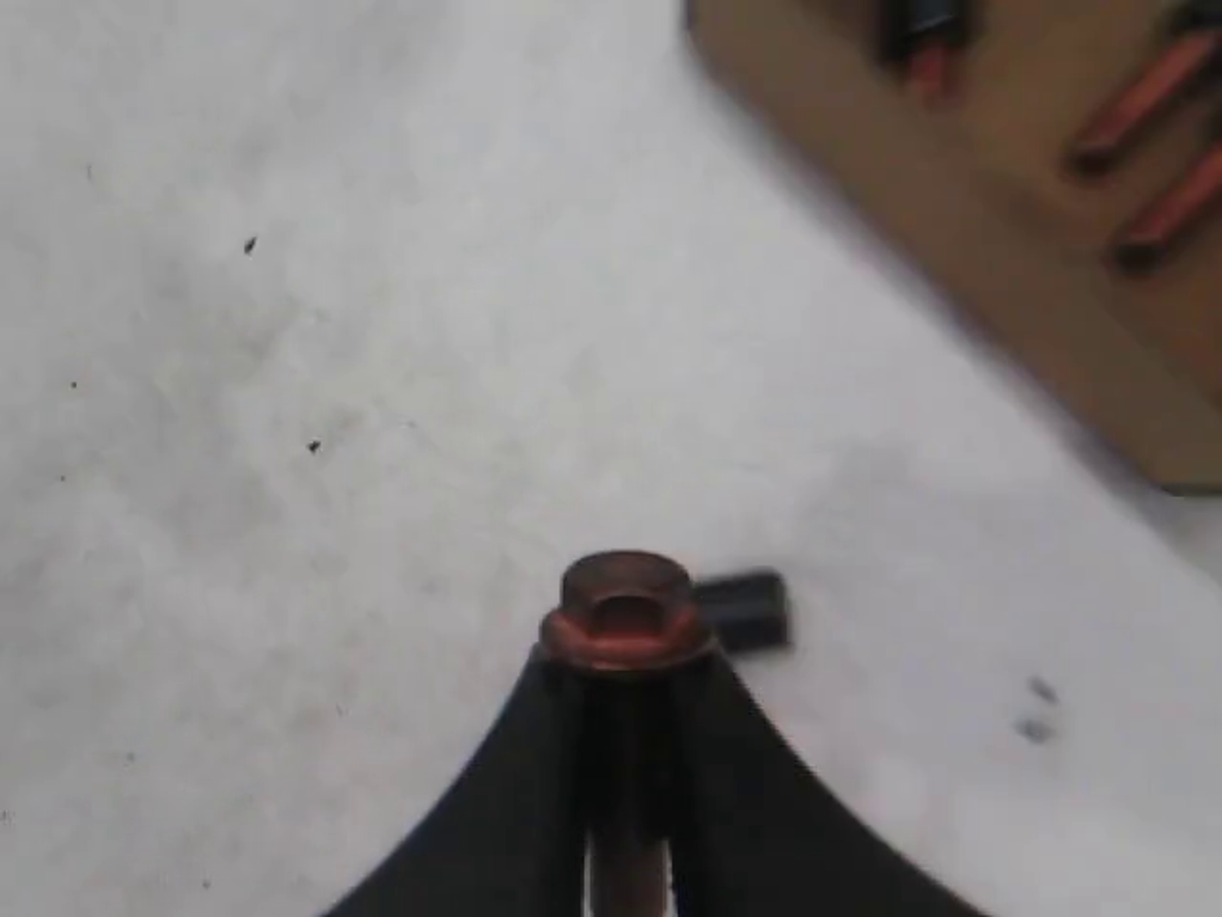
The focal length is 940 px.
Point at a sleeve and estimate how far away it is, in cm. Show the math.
Location: (749, 606)
Edges: (737, 574), (749, 652)
Size in pixels = √((749 − 737)² + (652 − 574)²) = 79 px
Physical size ≈ 1.9 cm
Distance from the camera = focal length × physical size / size in pixels = 940 × 1.9 / 79 = 22.6 cm
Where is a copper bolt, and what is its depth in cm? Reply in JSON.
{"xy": [619, 614], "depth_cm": 9.9}
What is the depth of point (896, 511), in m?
0.244
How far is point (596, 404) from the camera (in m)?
0.249
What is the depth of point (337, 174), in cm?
25.6
